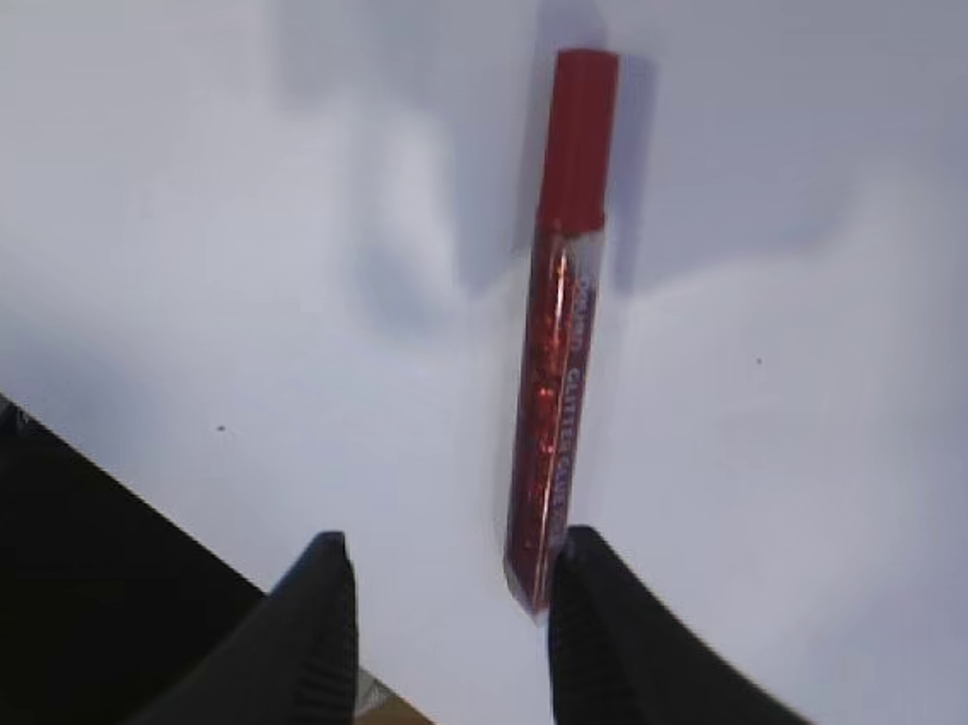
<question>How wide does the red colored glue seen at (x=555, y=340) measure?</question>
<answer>Roughly 0.014 meters.</answer>
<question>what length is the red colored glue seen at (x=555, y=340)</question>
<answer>Roughly 0.131 meters.</answer>
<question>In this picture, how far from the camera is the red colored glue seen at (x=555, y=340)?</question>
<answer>Roughly 0.180 meters.</answer>
